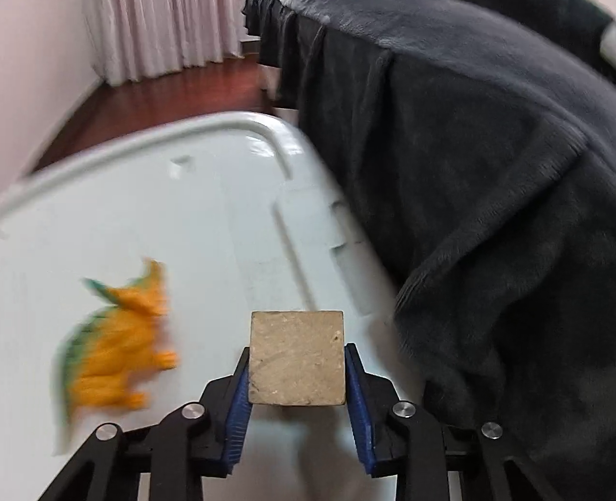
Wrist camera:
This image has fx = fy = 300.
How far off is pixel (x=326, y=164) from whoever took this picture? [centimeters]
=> 24.9 cm
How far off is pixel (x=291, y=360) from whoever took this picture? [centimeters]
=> 10.2 cm
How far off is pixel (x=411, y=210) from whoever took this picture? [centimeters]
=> 16.1 cm
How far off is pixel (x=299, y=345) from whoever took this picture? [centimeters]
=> 10.5 cm
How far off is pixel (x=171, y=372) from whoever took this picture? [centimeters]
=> 13.6 cm
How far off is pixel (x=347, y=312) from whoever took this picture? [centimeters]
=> 15.6 cm
